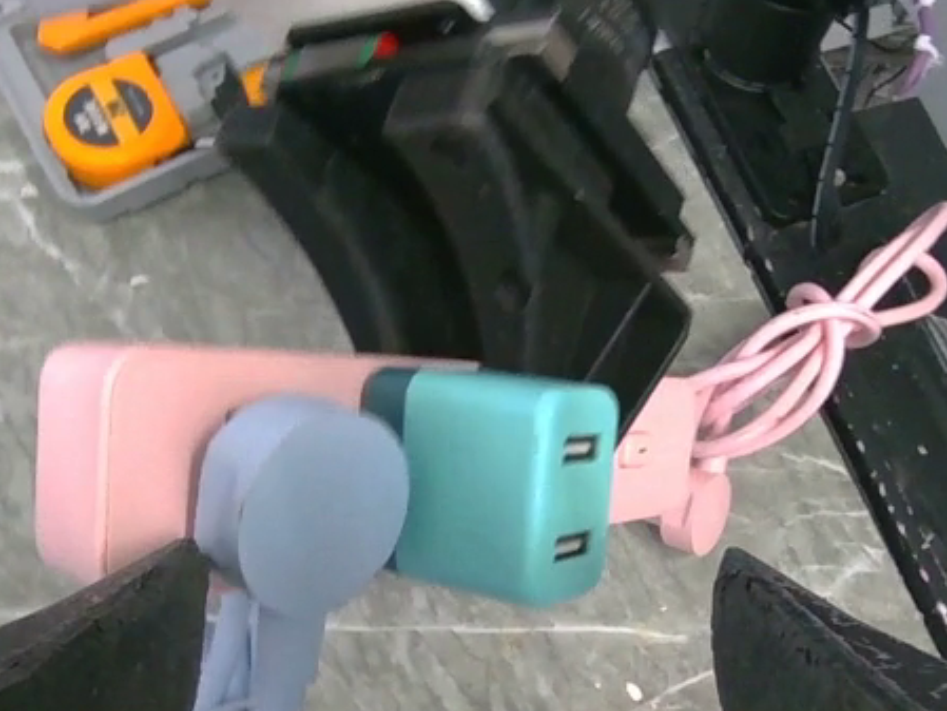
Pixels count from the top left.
Going sideways from the right border of the picture to the pink socket strip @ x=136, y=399, would the path cross the teal adapter's horizontal position? Return JSON.
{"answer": "yes"}
If the robot visits the pink socket strip first and then the teal adapter, which way does it travel between them, right or left? Return JSON.
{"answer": "right"}
